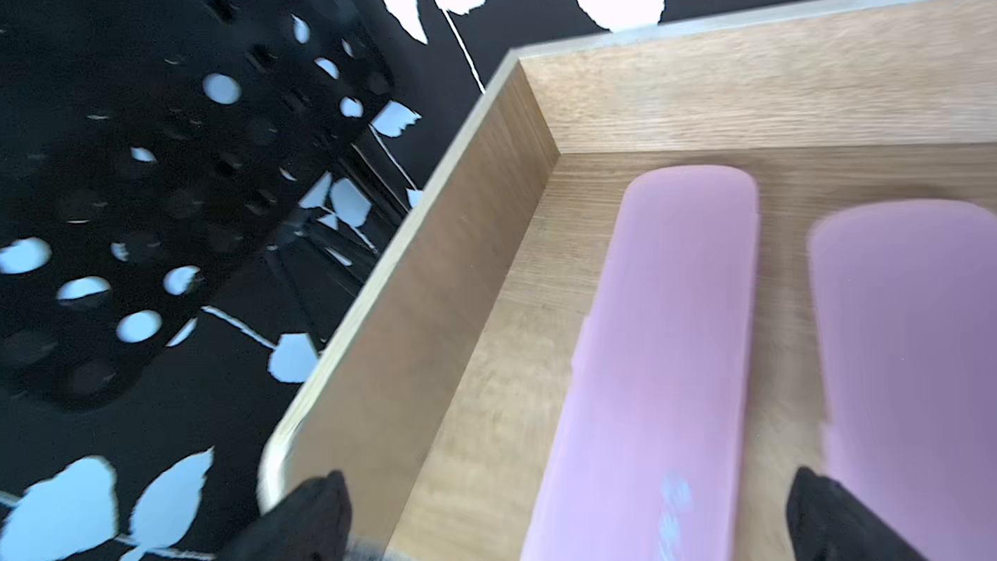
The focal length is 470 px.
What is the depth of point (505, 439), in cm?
24.0
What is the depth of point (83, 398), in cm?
35.9
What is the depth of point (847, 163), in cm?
25.8
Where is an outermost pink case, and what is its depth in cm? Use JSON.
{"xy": [627, 549], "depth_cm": 18.5}
